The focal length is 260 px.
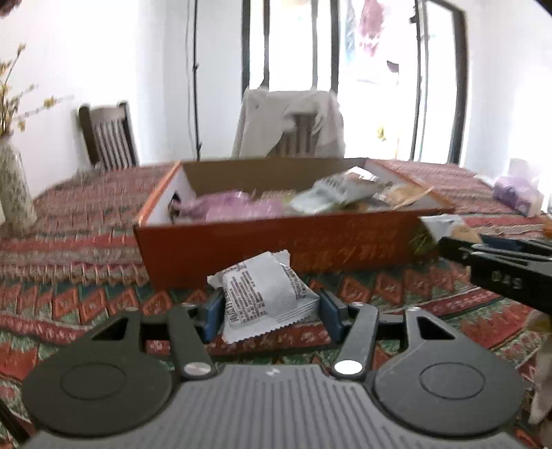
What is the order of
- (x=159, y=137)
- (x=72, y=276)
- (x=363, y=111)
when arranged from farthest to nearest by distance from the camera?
(x=363, y=111)
(x=159, y=137)
(x=72, y=276)

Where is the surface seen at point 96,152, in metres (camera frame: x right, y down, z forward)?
(-0.626, -0.275, 0.722)

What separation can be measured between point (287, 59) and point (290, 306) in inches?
88.03

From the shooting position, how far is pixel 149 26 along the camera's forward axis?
1094 mm

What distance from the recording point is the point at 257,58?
5.711ft

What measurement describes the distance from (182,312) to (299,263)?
6.02 inches

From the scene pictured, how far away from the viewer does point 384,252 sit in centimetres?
24.9

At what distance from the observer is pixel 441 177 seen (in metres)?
0.614

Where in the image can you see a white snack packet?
(262, 297)

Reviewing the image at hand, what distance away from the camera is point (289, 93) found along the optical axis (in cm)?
113.7

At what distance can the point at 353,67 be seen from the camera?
2.205m

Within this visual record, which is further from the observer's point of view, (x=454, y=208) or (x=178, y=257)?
(x=454, y=208)

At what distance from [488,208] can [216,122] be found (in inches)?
71.97

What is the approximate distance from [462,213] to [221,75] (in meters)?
1.874

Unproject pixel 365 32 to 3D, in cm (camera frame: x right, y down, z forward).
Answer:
(101.0, -218.2, 210.5)

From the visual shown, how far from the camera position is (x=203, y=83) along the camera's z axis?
165.6cm

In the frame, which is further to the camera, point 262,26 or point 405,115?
point 405,115

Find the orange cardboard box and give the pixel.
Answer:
(276, 249)

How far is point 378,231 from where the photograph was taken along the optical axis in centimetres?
23.3
